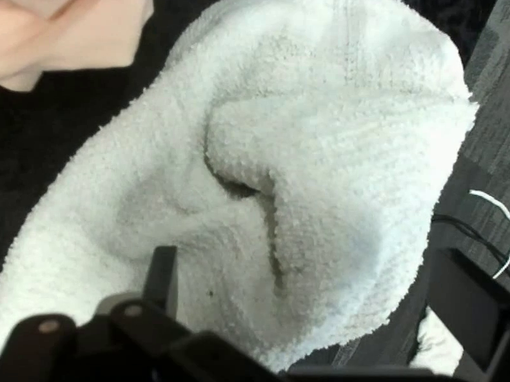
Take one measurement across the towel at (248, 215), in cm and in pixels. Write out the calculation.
True span: about 13.4 cm
Endpoints: (118, 116), (387, 321)
Span in the image = sqrt((387 - 118)^2 + (321 - 116)^2) = 338 px
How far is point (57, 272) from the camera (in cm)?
18.0
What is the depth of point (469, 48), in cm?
25.8
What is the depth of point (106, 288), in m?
0.18
